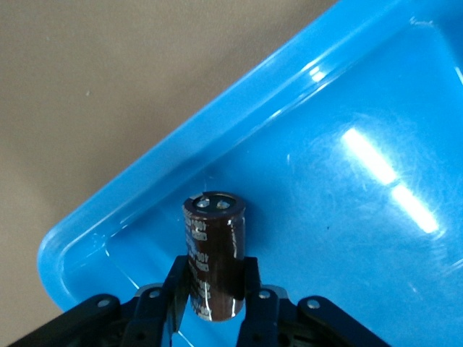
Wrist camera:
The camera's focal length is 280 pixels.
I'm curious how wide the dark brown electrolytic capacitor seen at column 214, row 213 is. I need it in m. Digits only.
0.027

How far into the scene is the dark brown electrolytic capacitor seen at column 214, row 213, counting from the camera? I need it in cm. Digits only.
12.9

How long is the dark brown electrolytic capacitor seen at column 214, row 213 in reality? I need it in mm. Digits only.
65

